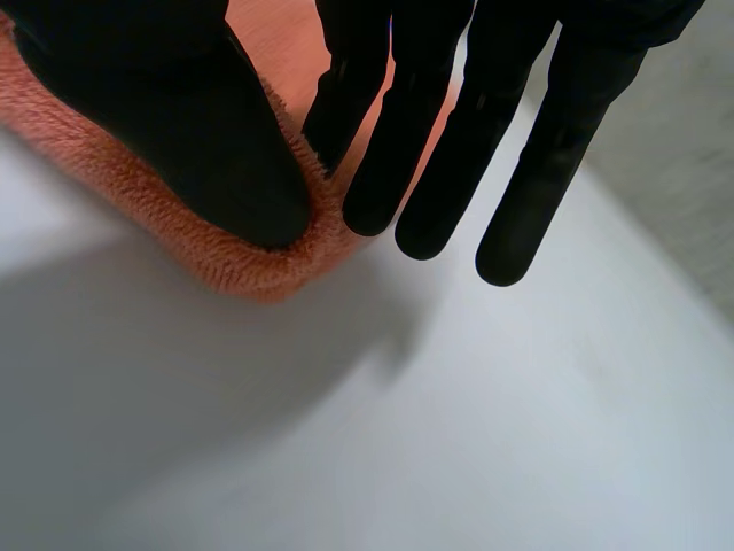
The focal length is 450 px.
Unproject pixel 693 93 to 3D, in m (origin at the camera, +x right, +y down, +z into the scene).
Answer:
(0.366, -0.198, 0.496)

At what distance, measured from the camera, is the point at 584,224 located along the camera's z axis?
17.07 inches

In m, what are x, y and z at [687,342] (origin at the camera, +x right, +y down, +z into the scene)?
(0.302, 0.066, 0.416)

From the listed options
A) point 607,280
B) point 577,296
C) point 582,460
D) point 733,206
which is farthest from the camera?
point 733,206

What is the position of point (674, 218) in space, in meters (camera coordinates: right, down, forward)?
(0.380, -0.065, 0.546)

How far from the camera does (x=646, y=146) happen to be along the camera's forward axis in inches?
21.10

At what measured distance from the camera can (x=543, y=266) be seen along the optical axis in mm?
304

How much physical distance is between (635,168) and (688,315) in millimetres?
187

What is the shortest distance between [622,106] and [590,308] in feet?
1.135

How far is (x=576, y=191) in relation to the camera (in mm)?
495

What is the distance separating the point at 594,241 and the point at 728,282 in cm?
25.9

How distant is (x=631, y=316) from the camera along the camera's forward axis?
1.182ft

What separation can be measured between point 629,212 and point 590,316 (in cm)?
33.7

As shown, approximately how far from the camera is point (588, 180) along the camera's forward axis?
0.566m

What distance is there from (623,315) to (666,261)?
28.7cm

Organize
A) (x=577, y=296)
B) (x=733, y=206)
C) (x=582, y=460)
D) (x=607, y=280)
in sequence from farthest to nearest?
(x=733, y=206) > (x=607, y=280) > (x=577, y=296) > (x=582, y=460)

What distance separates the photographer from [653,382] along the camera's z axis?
1.007 ft

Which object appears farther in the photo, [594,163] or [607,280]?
[594,163]

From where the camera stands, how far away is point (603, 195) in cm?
57.3

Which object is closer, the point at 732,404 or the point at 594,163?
the point at 732,404

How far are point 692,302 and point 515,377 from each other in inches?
17.49

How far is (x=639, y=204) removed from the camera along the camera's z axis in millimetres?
561

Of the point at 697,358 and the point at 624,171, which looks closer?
the point at 697,358
